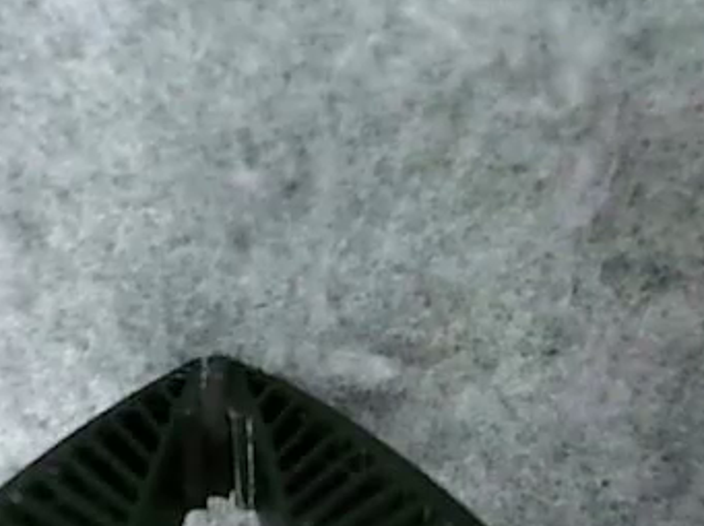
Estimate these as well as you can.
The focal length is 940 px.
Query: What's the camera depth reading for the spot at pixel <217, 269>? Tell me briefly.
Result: Estimated at 11.1 cm.
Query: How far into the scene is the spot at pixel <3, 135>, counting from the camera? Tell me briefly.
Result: It's roughly 10.3 cm from the lens.
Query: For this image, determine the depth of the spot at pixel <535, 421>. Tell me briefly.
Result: Around 12.3 cm.
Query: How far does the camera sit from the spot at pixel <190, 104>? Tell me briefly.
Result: Roughly 10.4 cm.
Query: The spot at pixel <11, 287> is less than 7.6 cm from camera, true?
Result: Nope.
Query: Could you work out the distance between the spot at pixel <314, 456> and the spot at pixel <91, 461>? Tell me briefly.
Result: Around 2.4 cm, point to point.
